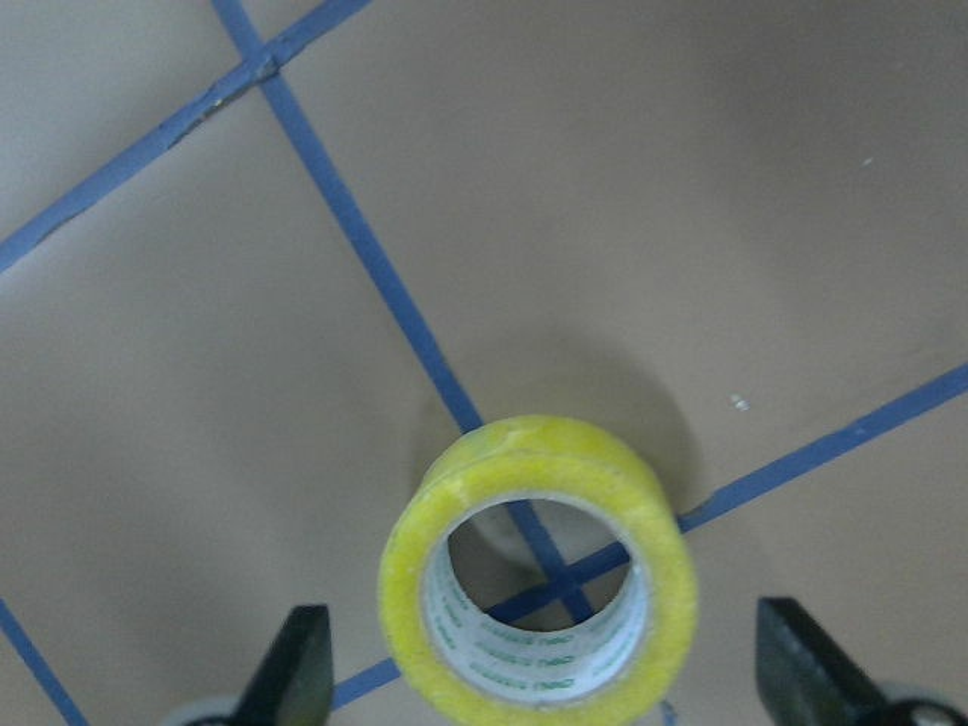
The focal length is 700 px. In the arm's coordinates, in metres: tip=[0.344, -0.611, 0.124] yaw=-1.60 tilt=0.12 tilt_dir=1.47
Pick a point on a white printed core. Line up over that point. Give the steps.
White printed core: pixel (522, 666)
Spot straight below the gripper: (551, 506)
Error right in the picture: about -0.014 m
Error up in the picture: about -0.073 m
Picture right, in the arm's axes = (cos(yaw), sin(yaw)) = (cos(-1.60), sin(-1.60)) = (-0.029, -1.000)
Picture up, in the arm's axes = (-sin(yaw), cos(yaw)) = (1.000, -0.029)
Move = error right * picture right + error up * picture up = -0.014 * (-0.029, -1.000) + (-0.073) * (1.000, -0.029) = (-0.073, 0.016) m
Target = tip + move = (0.344, -0.611) + (-0.073, 0.016) = (0.271, -0.595) m
Distance to move = sqrt((-0.073)^2 + 0.016^2) = 0.075 m
Lined up before moving (within 0.02 m)? 0.075 >= 0.02, so no
